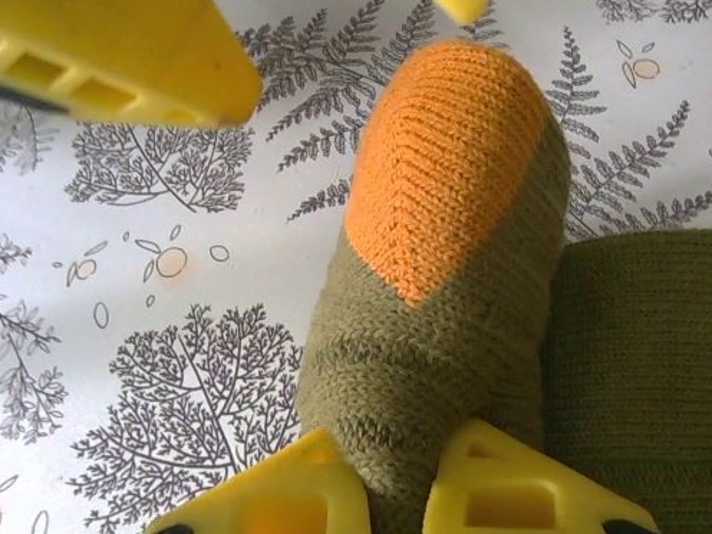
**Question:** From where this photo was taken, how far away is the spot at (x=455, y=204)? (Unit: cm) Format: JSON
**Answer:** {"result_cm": 8.2}

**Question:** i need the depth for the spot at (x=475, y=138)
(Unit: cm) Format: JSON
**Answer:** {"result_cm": 8.3}

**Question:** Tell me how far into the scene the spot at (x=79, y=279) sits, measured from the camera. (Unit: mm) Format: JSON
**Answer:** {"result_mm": 161}

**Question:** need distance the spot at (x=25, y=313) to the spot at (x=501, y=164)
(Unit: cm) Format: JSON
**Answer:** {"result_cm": 13.9}

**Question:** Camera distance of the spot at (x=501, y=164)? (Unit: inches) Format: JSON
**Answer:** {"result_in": 3.3}

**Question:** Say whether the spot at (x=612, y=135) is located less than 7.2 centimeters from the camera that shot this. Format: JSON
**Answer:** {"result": false}

